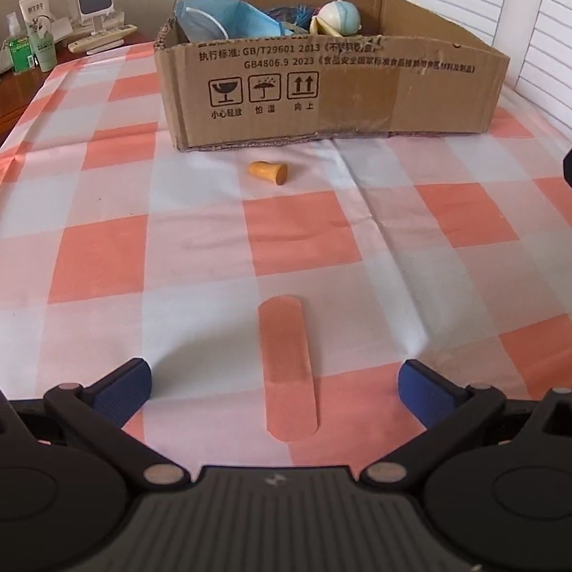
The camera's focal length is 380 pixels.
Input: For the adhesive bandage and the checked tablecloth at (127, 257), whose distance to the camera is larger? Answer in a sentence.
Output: From the camera's viewpoint, the farther of the adhesive bandage and the checked tablecloth is the checked tablecloth.
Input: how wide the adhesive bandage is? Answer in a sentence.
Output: To fit around the adhesive bandage, the fingers should spread 0.8 inches.
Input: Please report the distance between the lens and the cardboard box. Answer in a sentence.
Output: Relative to the camera, the cardboard box sits at a depth of 8.9 inches.
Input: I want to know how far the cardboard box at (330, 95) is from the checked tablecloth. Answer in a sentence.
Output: The segment joining the cardboard box and the checked tablecloth has a length of 6.4 inches.
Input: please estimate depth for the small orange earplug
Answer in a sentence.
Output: The camera depth at the small orange earplug is 8.7 inches.
